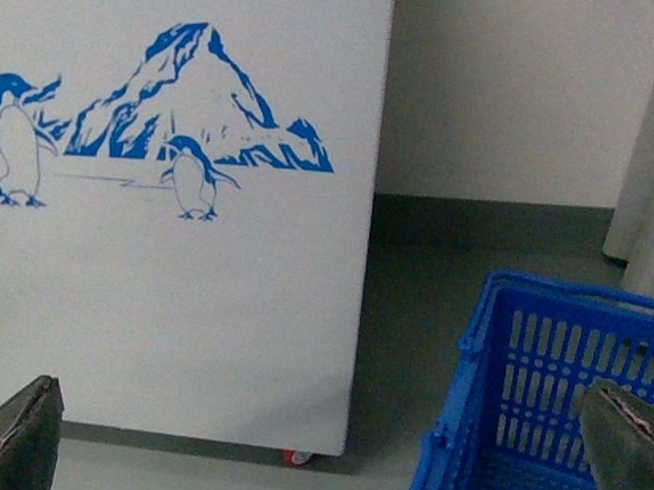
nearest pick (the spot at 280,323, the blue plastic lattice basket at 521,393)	The spot at 280,323.
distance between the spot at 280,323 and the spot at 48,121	29 cm.
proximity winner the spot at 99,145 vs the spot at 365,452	The spot at 99,145.
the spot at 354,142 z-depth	54 cm.
